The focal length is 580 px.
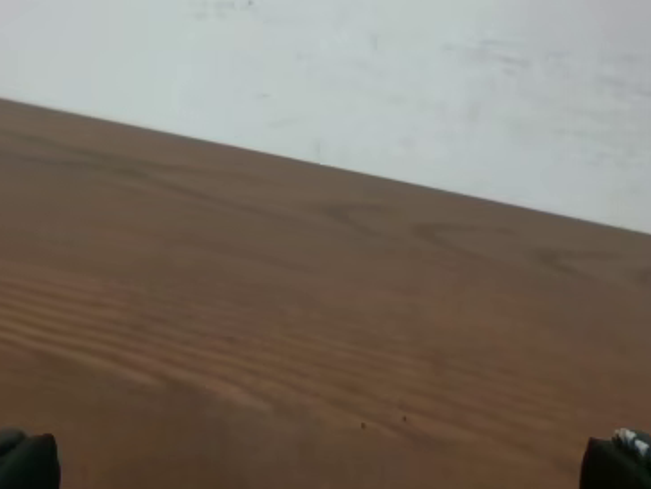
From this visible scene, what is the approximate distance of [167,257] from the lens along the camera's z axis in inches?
16.67

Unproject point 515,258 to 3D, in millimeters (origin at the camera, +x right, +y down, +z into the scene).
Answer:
(169, 13, 515)

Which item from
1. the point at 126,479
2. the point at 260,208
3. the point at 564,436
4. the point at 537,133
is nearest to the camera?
the point at 126,479

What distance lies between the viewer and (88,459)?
271 mm

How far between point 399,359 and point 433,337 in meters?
0.039

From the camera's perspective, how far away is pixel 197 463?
0.280m

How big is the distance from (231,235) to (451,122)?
0.256 m

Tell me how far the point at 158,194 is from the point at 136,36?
181 millimetres

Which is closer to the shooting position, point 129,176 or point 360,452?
point 360,452

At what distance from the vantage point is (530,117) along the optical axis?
22.34 inches

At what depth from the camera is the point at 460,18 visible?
1.749ft

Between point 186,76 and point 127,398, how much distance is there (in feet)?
1.239

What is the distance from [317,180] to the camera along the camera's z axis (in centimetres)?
57.9

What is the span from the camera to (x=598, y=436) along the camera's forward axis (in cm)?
34.3

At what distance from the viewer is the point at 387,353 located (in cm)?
37.4

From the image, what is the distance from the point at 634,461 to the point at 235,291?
33.6 cm

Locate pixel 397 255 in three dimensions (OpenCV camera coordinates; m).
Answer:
(0.060, 0.009, 0.482)

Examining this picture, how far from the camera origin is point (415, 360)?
1.220 ft

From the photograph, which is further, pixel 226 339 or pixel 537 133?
pixel 537 133

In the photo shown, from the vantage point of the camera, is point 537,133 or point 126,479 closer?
point 126,479

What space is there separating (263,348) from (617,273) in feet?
1.145

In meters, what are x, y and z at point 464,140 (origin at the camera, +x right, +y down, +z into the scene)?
(0.139, -0.104, 0.586)

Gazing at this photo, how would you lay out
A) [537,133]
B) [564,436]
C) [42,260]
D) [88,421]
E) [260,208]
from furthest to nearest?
1. [537,133]
2. [260,208]
3. [42,260]
4. [564,436]
5. [88,421]
